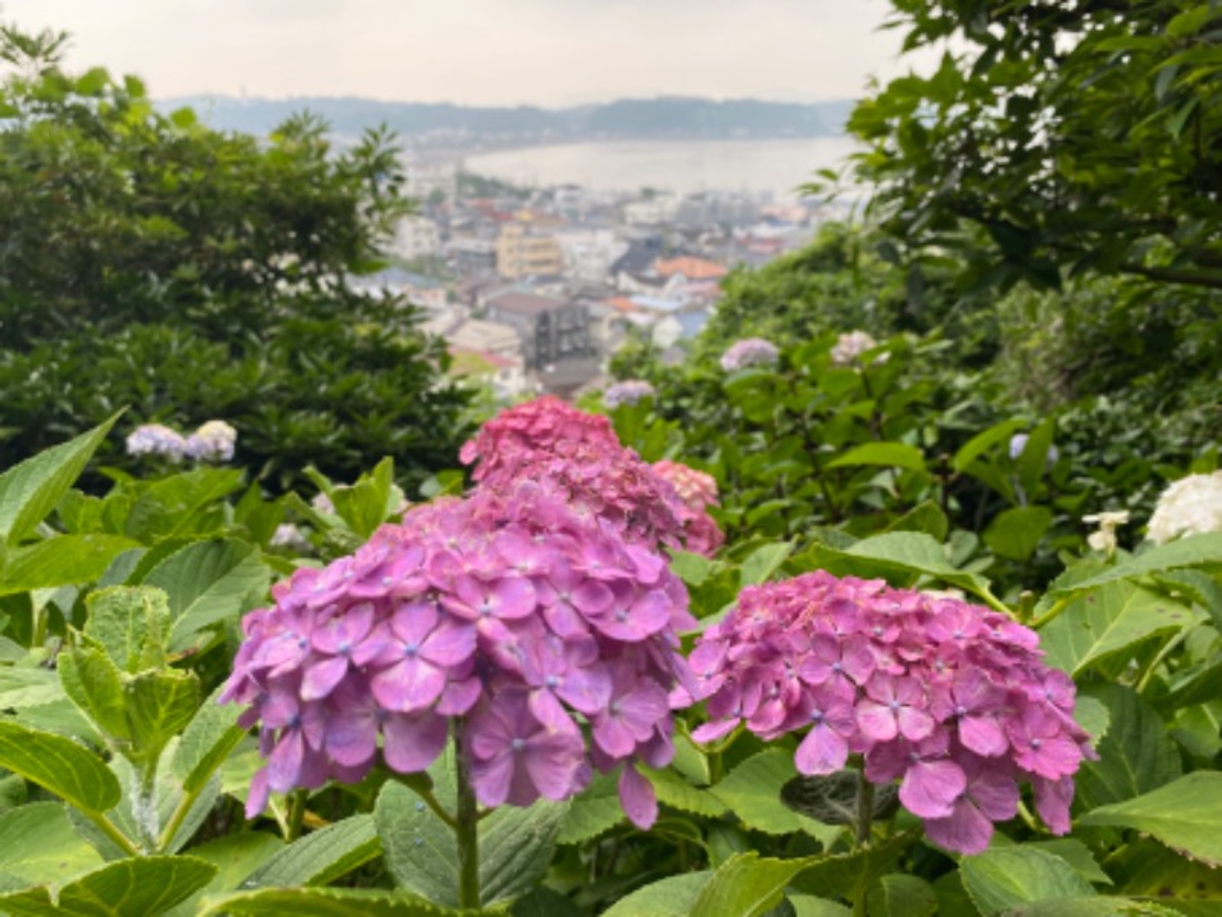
straight-line distance the hydrangea flower cluster seen at (474, 656) to the green leaf seen at (898, 561): 186 millimeters
approx. length of the hydrangea flower cluster seen at (474, 656): 179 millimeters
